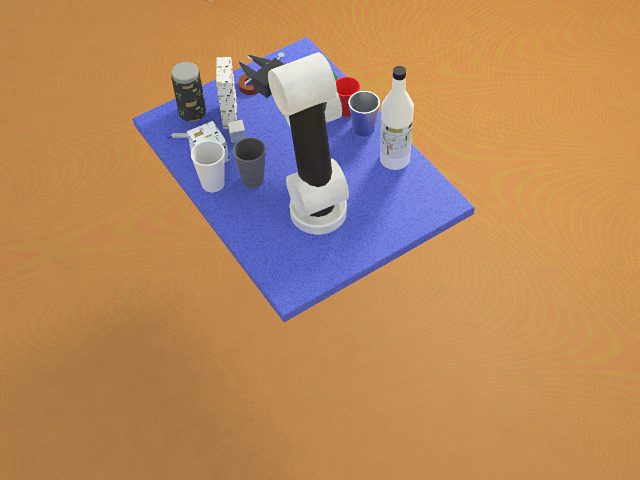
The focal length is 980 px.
* **nearer the camera, the surface at (146, 178) or the cup seen at (250, 161):** The cup seen at (250, 161).
* **nearer the camera, the jar seen at (188, 91) or the surface at (67, 446):** The jar seen at (188, 91).
* **the cup seen at (250, 161) / the box seen at (226, 90) distance:** 0.7 feet.
* **point-to-point distance the jar seen at (188, 91)–the surface at (185, 199):** 3.1 feet.
* **the surface at (397, 121) vs the surface at (329, 29) nearer:** The surface at (397, 121).
